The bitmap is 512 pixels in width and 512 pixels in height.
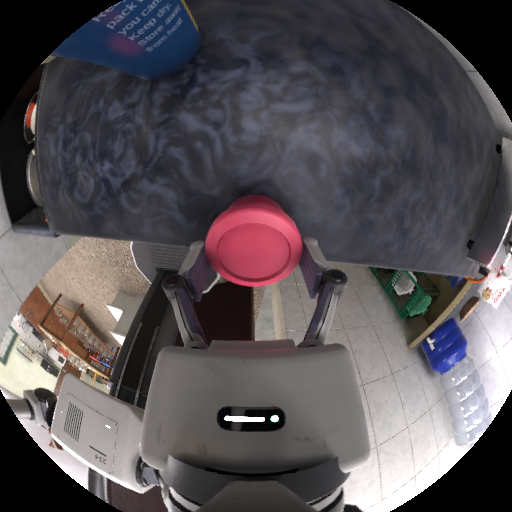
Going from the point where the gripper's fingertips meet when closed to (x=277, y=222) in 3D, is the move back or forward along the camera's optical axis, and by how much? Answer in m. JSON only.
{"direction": "back", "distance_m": 0.026}

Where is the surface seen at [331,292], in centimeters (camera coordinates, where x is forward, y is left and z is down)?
(8.8, -4.1, 2.0)

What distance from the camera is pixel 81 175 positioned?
115 millimetres

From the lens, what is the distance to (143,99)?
86 mm

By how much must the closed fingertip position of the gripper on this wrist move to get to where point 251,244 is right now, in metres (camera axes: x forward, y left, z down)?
(-0.012, 0.002, -0.009)

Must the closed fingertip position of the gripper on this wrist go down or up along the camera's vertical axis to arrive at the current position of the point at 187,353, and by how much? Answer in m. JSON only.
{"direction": "down", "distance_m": 0.033}

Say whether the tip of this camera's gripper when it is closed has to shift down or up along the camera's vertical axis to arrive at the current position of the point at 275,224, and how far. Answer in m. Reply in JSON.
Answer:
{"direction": "up", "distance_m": 0.021}

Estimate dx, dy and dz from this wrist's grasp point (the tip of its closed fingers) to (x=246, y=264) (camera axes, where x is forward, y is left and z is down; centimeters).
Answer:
(0.0, 0.6, 0.6)

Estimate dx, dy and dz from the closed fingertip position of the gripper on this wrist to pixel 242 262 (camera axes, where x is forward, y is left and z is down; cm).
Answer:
(-0.1, 0.9, 0.5)

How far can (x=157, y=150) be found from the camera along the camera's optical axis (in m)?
0.12

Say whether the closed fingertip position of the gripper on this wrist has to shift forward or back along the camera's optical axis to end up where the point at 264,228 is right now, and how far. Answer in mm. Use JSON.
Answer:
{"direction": "back", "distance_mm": 21}

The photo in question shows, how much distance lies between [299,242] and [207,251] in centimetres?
6.8

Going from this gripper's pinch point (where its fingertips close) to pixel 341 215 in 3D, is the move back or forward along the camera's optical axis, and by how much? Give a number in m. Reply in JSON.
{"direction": "forward", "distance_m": 0.026}

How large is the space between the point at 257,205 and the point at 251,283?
68 mm

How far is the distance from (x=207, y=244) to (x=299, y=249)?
0.07m

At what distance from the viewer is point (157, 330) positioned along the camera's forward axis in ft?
1.98

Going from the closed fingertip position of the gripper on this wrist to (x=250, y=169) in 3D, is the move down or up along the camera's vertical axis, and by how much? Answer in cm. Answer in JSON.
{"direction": "up", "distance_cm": 7.5}

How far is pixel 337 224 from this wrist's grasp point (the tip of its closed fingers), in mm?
99

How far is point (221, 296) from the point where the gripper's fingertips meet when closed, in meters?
1.10

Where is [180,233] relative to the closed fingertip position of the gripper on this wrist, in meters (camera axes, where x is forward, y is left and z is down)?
(0.034, 0.078, -0.024)
